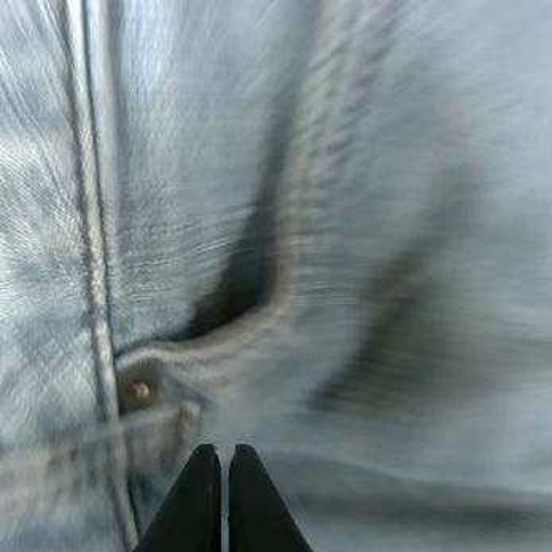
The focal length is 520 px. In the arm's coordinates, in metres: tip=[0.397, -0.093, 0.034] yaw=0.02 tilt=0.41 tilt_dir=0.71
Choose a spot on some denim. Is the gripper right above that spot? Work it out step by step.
Denim: pixel (361, 212)
Spot straight below the gripper: (176, 387)
Error right in the image ≈ 0.050 m
Error up in the image ≈ 0.045 m
Image right, in the arm's axes = (cos(yaw), sin(yaw)) = (cos(0.02), sin(0.02)) = (1.000, 0.020)
Image up, in the arm's axes = (-sin(yaw), cos(yaw)) = (-0.020, 1.000)
Move = error right · image right + error up · image up = 0.050 · (1.000, 0.020) + 0.045 · (-0.020, 1.000) = (0.049, 0.046) m
Target = tip + move = (0.397, -0.093) + (0.049, 0.046) = (0.446, -0.047) m
Length of the move = √(0.049² + 0.046²) = 0.067 m
Lined up (within 0.02 m)? 0.067 ≥ 0.02, so no
